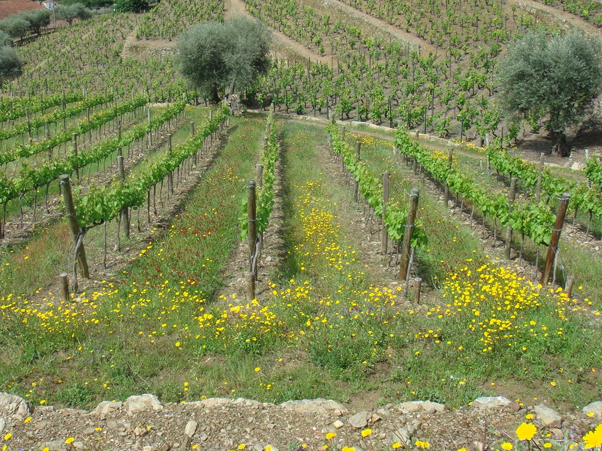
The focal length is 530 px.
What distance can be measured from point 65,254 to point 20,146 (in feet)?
32.2

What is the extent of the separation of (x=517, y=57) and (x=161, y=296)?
22829 millimetres

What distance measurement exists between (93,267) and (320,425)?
6.80 metres

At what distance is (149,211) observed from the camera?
516 inches

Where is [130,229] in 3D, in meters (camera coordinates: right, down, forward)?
(-4.19, 0.11, 13.00)

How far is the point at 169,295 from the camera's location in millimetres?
8996

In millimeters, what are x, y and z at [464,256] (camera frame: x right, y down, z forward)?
(3428, 648, 11228)

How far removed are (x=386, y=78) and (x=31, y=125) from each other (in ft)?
78.7

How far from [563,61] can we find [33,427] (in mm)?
25907

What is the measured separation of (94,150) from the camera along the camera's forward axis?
703 inches

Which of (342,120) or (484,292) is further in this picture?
(342,120)

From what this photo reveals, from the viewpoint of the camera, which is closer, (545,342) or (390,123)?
(545,342)

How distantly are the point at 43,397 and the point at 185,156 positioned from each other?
1136 centimetres

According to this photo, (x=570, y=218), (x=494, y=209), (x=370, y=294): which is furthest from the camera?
(x=570, y=218)

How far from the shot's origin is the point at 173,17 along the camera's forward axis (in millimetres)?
57339

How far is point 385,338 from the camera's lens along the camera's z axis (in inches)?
303

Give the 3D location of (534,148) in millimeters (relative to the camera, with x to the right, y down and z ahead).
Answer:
(11372, -3723, 26248)

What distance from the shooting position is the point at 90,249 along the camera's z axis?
11.5 meters

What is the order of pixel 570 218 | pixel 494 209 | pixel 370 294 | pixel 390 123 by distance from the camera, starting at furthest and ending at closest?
1. pixel 390 123
2. pixel 570 218
3. pixel 494 209
4. pixel 370 294

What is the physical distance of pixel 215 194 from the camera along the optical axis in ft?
50.5

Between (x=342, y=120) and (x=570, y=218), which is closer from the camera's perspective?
(x=570, y=218)

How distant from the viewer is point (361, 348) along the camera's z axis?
734cm

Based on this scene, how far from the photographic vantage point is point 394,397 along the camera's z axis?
254 inches
